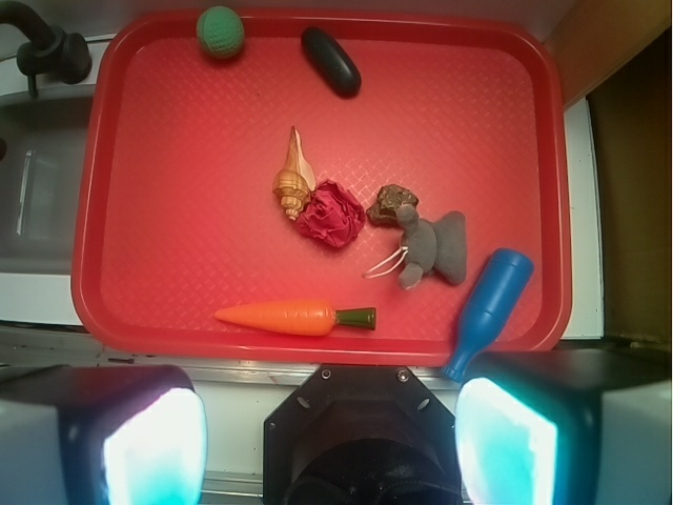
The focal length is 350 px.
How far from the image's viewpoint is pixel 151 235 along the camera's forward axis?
290 mm

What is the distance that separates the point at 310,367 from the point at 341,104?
0.736 feet

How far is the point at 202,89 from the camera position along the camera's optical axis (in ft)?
0.984

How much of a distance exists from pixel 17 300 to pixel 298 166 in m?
0.290

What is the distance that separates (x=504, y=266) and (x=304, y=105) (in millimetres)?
211

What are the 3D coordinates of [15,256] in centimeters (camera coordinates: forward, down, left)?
(30.5, -0.1, 28.8)

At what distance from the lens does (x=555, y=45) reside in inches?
11.19

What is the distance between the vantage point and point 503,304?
258mm

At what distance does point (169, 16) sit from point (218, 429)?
0.364 metres

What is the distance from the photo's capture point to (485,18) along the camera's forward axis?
0.954 ft

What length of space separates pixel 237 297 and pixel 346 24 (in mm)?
254

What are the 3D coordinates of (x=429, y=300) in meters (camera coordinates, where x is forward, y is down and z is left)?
(0.283, 0.035, -0.090)

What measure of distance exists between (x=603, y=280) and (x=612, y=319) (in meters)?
0.035

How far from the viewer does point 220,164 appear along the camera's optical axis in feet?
0.964

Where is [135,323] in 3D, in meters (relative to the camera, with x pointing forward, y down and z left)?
(0.284, 0.055, 0.154)

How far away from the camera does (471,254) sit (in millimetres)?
285

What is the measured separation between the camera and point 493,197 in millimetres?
290

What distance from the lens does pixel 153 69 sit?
302mm
